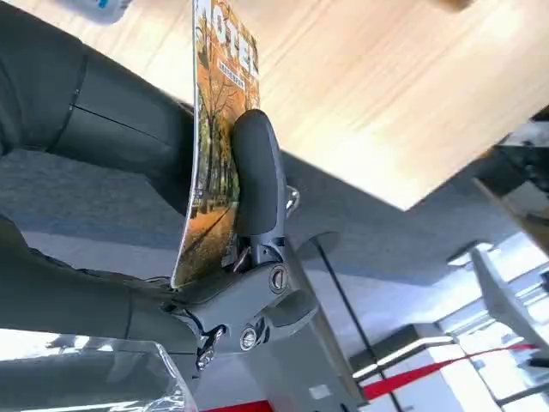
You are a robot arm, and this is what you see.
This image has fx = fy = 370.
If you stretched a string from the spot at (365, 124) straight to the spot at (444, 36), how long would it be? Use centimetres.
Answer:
9.7 centimetres or so.
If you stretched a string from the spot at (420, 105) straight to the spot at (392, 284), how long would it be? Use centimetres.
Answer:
344.6 centimetres or so.
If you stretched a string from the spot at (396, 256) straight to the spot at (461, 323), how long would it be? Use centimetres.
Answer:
278.5 centimetres or so.
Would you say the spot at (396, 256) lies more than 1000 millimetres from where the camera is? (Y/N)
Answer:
Y
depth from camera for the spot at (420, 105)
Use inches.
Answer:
Depth: 15.2 inches.
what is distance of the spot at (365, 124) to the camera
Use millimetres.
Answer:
379 millimetres.
